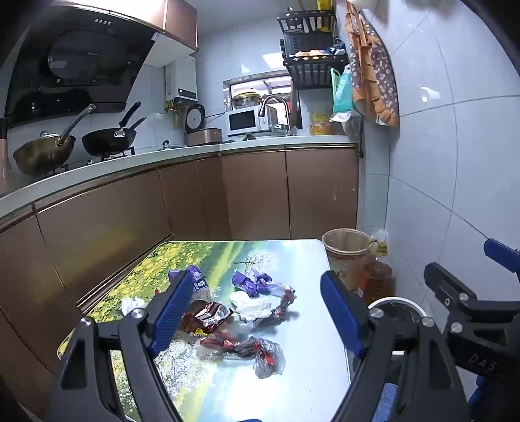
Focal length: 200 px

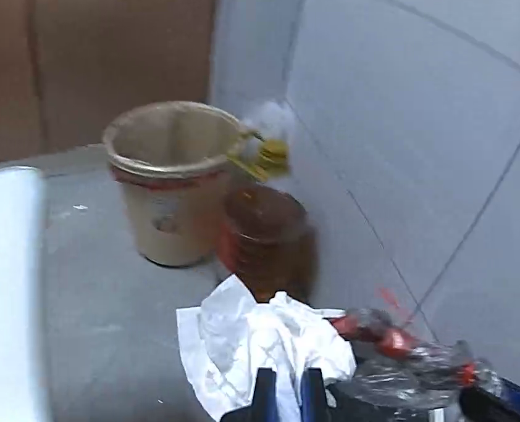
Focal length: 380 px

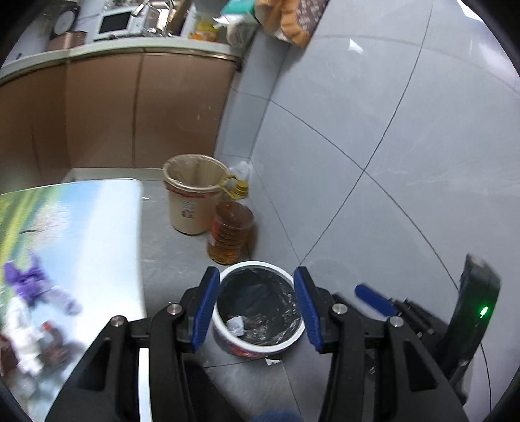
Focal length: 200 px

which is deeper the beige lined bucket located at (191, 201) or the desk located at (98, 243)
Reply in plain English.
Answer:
The farther one is the beige lined bucket.
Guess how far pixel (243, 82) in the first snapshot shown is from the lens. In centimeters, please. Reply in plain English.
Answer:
Approximately 168.0 cm.
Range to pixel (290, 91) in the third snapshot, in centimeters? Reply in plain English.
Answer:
Approximately 58.8 cm.
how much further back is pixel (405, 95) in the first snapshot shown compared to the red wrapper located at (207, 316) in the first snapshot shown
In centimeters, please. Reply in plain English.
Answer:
By about 20.1 cm.
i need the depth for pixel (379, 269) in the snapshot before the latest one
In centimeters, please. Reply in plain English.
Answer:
Looks like 51.3 cm.
